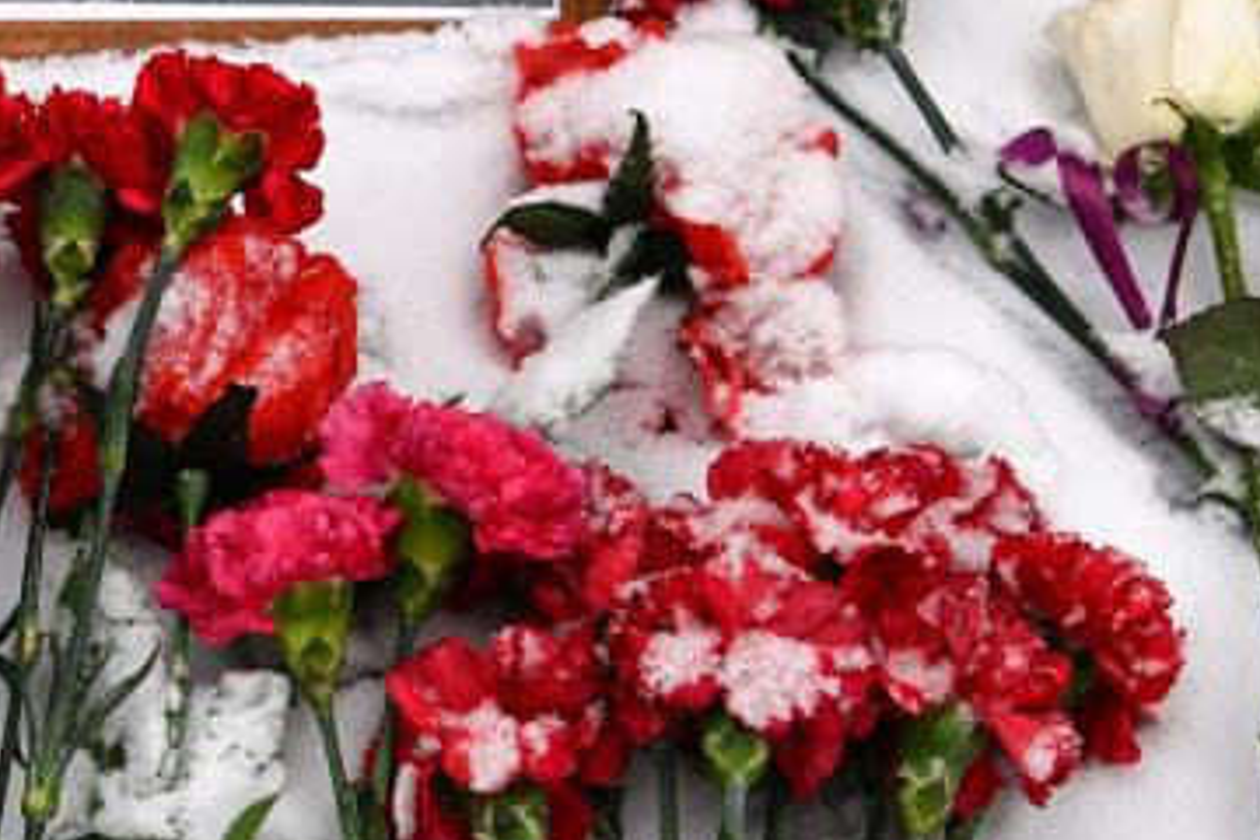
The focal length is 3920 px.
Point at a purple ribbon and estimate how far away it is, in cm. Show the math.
Location: (1083, 211)
Opposite edges: (1027, 131), (1156, 327)
Size in pixels = sqrt((1156 - 1027)^2 + (327 - 131)^2) = 235 px
True size: about 6.4 cm
Depth = focal length * true size / size in pixels = 3920 * 6.4 / 235 = 106.8 cm
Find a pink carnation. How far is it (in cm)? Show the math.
Location: (460, 467)
Opposite edges: (330, 414), (582, 519)
Size in pixels = sqrt((582 - 330)^2 + (519 - 414)^2) = 273 px
True size: about 6.5 cm
Depth = focal length * true size / size in pixels = 3920 * 6.5 / 273 = 93.3 cm
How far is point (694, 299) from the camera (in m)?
1.03
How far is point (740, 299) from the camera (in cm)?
102.4
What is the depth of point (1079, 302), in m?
1.07
